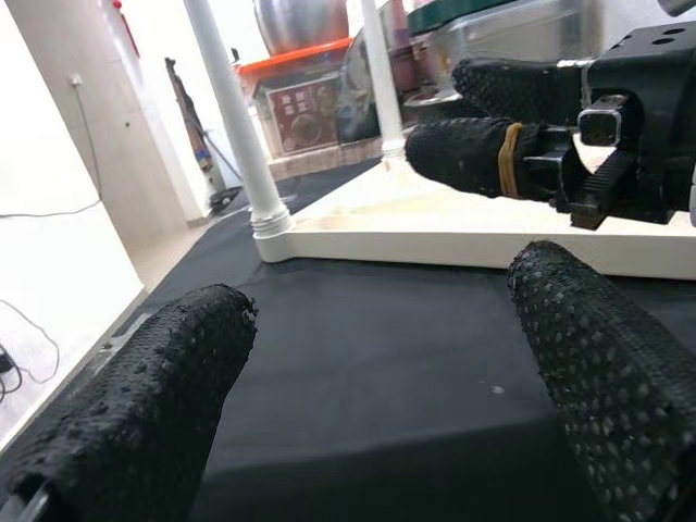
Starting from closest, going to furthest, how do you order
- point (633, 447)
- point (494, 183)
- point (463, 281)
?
point (633, 447), point (494, 183), point (463, 281)

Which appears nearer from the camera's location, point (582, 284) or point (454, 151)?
point (582, 284)

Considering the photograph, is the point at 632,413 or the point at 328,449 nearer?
the point at 632,413

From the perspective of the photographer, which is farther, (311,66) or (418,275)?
(311,66)

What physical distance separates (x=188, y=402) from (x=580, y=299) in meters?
0.067

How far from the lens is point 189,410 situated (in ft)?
0.227

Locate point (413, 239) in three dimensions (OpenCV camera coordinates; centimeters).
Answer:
(6.2, -1.7, 43.9)

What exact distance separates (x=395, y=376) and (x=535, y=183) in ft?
0.588

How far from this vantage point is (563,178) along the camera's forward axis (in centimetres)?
14.4

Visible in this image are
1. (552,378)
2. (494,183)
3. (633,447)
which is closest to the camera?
(633,447)

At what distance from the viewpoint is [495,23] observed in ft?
2.893

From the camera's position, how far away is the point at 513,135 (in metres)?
0.149

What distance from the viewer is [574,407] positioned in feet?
0.244

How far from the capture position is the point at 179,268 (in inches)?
24.63

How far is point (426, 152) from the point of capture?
179 millimetres

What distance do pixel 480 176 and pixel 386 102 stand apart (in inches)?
24.70

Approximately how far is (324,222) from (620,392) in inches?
19.71

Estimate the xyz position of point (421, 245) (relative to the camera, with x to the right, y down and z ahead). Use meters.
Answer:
(0.069, -0.012, 0.436)

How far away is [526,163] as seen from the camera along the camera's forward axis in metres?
0.149

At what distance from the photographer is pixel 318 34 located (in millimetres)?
1295

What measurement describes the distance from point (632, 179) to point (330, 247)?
0.382 meters

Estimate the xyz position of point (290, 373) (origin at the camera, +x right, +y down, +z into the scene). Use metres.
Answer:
(-0.044, 0.085, 0.324)

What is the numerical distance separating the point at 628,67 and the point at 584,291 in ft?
0.341
